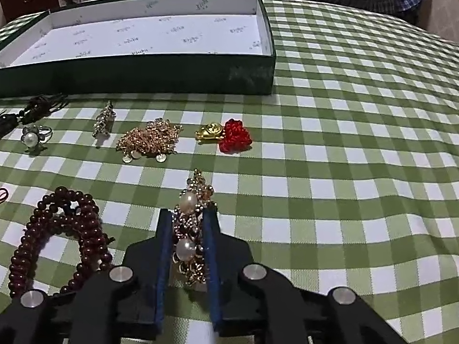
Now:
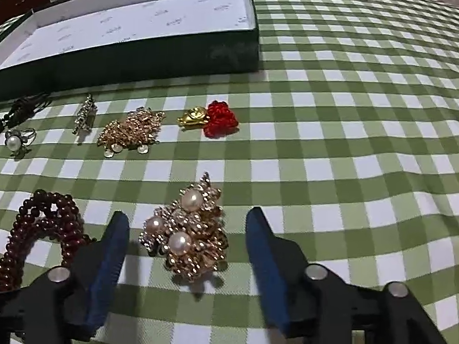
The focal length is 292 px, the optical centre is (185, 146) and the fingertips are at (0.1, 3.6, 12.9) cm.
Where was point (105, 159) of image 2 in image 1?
[123, 164]
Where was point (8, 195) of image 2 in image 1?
[22, 190]
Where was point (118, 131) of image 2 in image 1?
[139, 138]
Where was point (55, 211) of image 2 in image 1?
[75, 208]
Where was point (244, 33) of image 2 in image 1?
[260, 58]
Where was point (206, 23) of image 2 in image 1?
[222, 44]
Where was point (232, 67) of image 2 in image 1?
[246, 88]
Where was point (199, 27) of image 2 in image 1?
[216, 47]
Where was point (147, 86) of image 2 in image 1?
[165, 99]
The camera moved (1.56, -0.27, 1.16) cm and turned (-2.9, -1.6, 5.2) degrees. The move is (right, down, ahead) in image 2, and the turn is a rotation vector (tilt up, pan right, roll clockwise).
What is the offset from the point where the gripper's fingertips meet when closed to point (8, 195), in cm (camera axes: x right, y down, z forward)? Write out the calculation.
In image 1: (22, 190)
Lens distortion: too large to triangulate
Depth by eye ≈ 16.5 cm
Right of the camera ≈ -11.7 cm
Down from the camera ≈ 3.3 cm
From the fingertips = (right, down, depth) − fingertips = (-11.7, 3.3, 16.5) − (0.1, 3.6, 12.9) = (-11.8, -0.3, 3.6) cm
Between the fingers? no
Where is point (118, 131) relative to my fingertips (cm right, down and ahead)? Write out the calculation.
In image 1: (139, 138)
Lens distortion: small
Corrected for the turn = (139, 138) rotated by (2.9, 1.6, -5.2) degrees = (146, 127)
Parallax in x = 146 − 118 = 28 px
Pixels from centre = 146 − 185 = -39 px
Depth = (focal length × move right − pixels from centre × move ahead) ÷ parallax = (292 × 1.56 − (-39) × 1.16) ÷ 28 = (455.52 − (-45.24)) ÷ 28 = 500.76 ÷ 28 = 17.9 cm
Right of the camera = (x − centre x) × depth ÷ focal length = (118 − 185) × 17.9 ÷ 292 = -4.1 cm
Down from the camera = (y − centre y) × depth ÷ focal length = (131 − 146) × 17.9 ÷ 292 = -0.9 cm
From the fingertips = (right, down, depth) − fingertips = (-4.1, -0.9, 17.9) − (0.1, 3.6, 12.9) = (-4.2, -4.5, 5.0) cm
Between the fingers? no
